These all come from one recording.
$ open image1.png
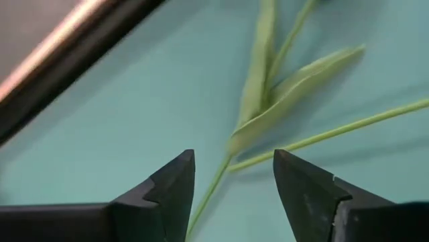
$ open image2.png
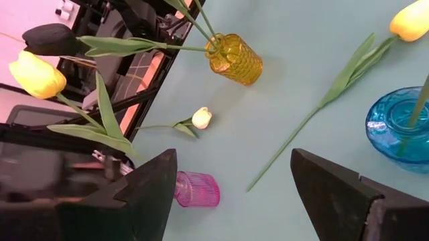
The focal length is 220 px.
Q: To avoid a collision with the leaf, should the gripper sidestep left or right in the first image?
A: left
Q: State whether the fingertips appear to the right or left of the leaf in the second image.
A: left
